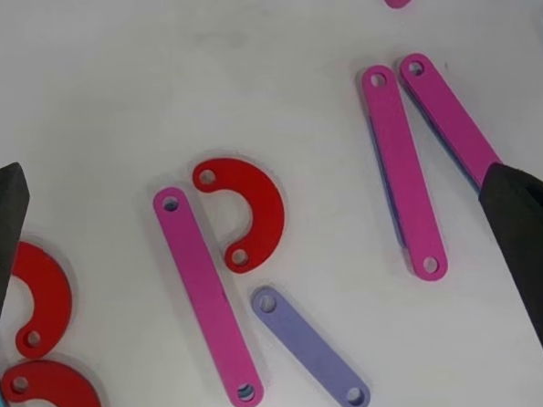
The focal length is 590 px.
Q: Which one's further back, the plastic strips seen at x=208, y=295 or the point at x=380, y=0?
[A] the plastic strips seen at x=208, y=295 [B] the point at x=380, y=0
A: B
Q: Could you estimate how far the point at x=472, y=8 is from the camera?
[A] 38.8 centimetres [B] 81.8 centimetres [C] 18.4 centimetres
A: A
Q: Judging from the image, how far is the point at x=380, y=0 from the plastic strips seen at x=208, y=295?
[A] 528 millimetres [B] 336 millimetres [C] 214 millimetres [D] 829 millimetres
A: C
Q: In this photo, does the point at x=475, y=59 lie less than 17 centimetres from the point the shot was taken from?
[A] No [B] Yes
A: A
